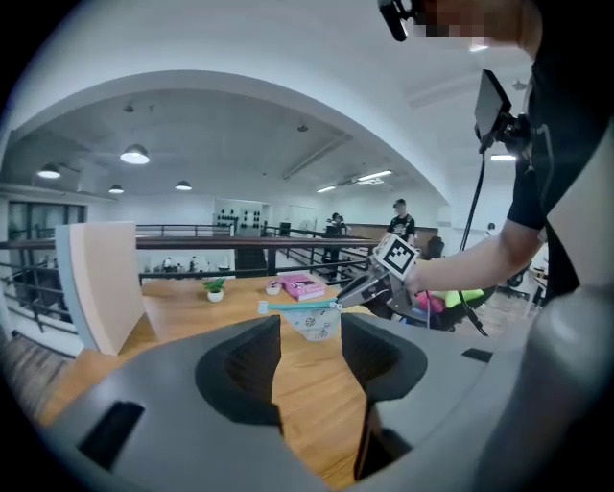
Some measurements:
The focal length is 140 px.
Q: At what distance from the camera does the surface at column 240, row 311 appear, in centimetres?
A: 49.5 cm
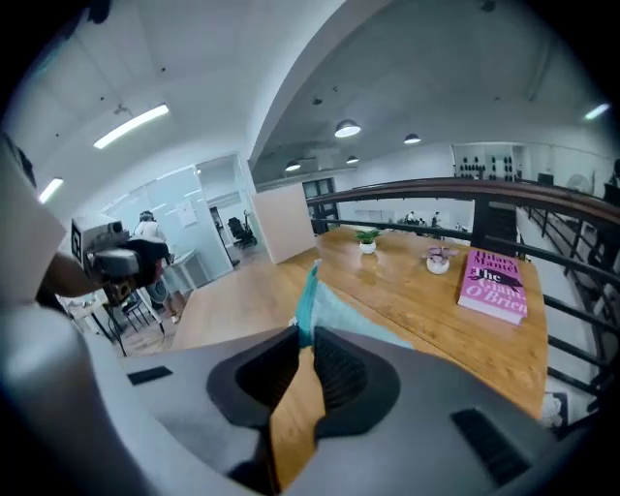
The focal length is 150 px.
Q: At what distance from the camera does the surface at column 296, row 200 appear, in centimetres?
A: 65.1 cm
